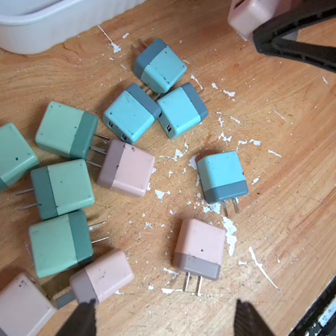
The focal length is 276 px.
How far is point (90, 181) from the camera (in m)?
0.245
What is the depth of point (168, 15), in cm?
34.5
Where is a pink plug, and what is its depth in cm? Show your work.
Pixel: (102, 277)
Edge pixels: (91, 264), (111, 294)
Apparent size = √((111 - 91)² + (294 - 264)²) = 36 px
Real size ≈ 2.7 cm
Distance from the camera = focal length · real size / apparent size = 276 · 2.7 / 36 = 20.7 cm
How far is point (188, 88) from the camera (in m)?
0.293
